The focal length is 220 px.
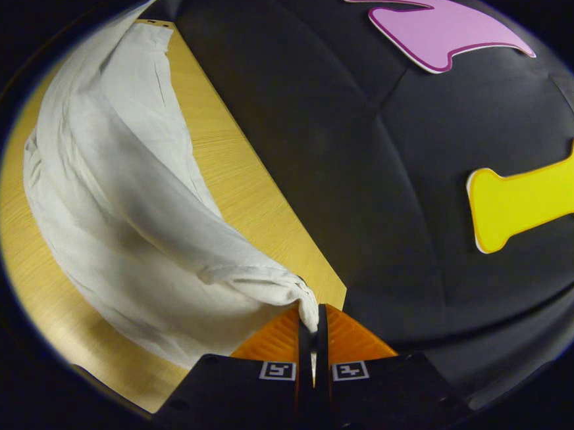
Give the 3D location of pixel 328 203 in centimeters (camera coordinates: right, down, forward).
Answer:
(7.5, -2.4, 37.5)

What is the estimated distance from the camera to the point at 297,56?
0.797 ft

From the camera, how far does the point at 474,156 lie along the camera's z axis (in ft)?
0.672

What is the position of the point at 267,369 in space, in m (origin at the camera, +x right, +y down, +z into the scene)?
(-0.010, 0.066, 0.059)

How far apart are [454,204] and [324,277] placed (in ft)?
0.996

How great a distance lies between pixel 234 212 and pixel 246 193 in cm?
5.4

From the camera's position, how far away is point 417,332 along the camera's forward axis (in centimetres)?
38.6

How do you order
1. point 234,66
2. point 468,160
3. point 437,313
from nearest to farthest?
1. point 468,160
2. point 234,66
3. point 437,313

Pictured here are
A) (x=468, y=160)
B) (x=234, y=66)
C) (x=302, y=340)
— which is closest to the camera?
(x=302, y=340)

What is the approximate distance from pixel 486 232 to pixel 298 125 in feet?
1.298

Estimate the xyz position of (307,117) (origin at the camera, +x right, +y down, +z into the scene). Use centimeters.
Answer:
(2.9, -17.5, 30.0)

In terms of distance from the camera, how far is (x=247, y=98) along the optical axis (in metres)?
0.327

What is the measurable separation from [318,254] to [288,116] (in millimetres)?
319

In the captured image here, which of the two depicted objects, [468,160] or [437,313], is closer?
[468,160]

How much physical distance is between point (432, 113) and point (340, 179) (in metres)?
0.193

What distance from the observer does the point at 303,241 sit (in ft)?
1.372

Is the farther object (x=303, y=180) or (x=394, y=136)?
(x=303, y=180)

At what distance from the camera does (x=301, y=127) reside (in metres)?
0.317

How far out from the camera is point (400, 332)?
409mm

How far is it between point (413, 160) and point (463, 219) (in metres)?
0.153

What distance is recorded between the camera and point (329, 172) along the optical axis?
34.0cm

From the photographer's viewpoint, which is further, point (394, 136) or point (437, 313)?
point (437, 313)

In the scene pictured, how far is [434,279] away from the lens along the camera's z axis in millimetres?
365
